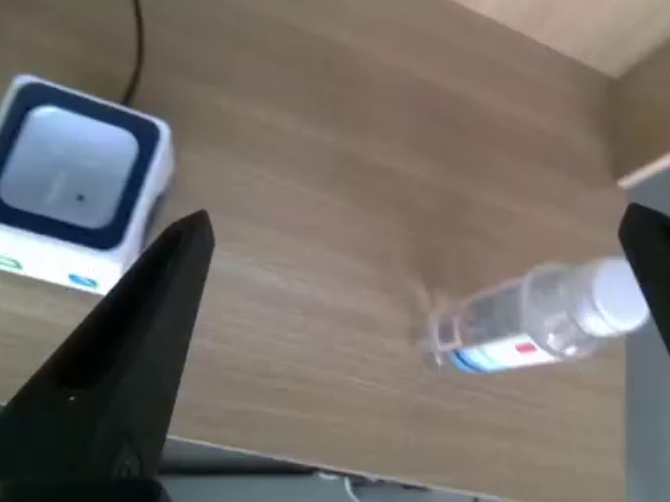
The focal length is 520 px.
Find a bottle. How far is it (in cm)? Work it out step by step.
Location: (539, 319)
Opposite edges: (528, 273), (546, 362)
Size in the image = sqrt((546 - 528)^2 + (362 - 273)^2) = 91 px
True size: about 5.3 cm
Depth = focal length * true size / size in the image = 520 * 5.3 / 91 = 30.3 cm
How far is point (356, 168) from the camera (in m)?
0.463
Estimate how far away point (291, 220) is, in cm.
42.8
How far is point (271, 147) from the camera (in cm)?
43.7
